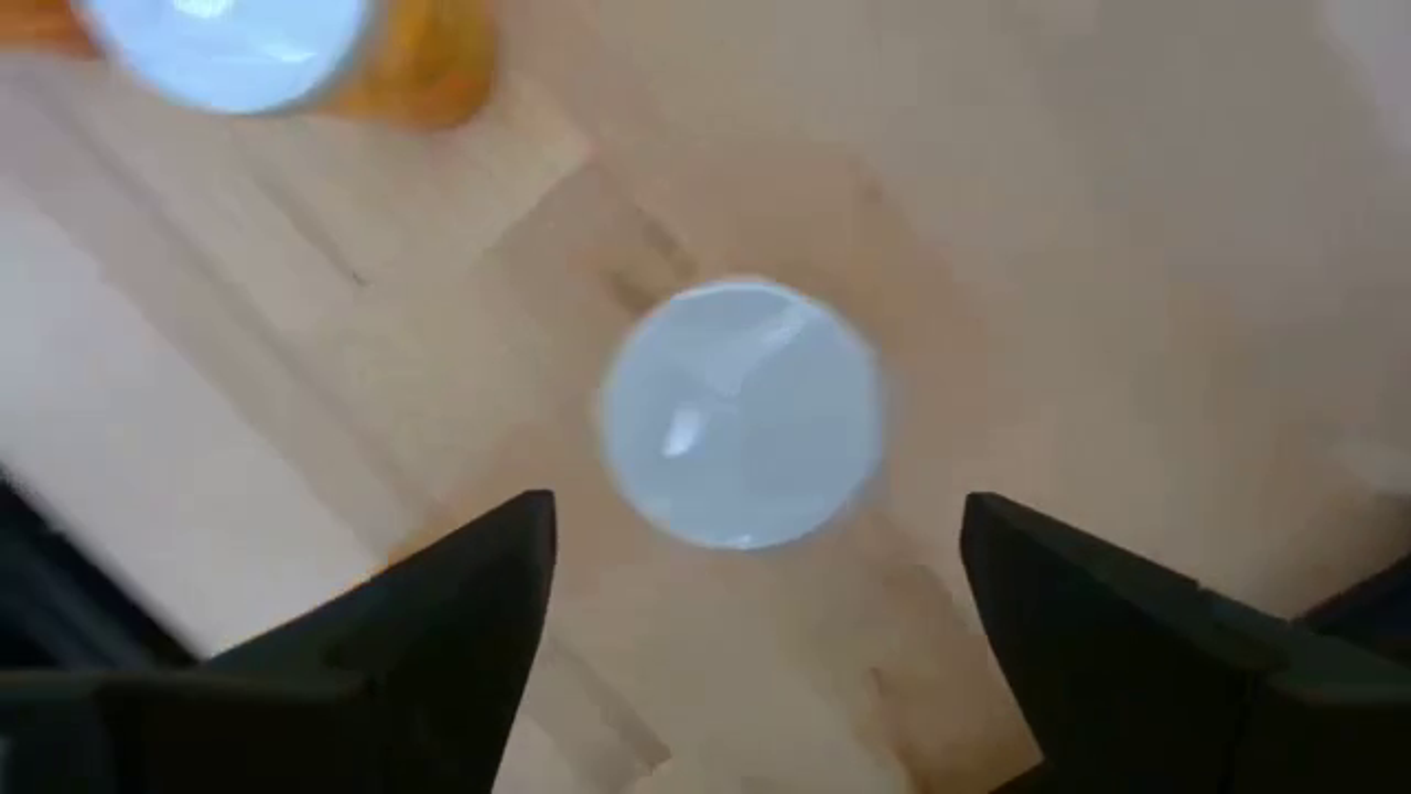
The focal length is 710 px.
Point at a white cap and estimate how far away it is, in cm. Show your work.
Position in the image: (237, 56)
Endpoints: (113, 57), (353, 57)
Size in pixels = 353 - 113 = 240 px
True size ≈ 3.6 cm
Distance = focal length * true size / size in pixels = 710 * 3.6 / 240 = 10.7 cm
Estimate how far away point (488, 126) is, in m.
0.167
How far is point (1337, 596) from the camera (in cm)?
18.2
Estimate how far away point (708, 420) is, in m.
0.111
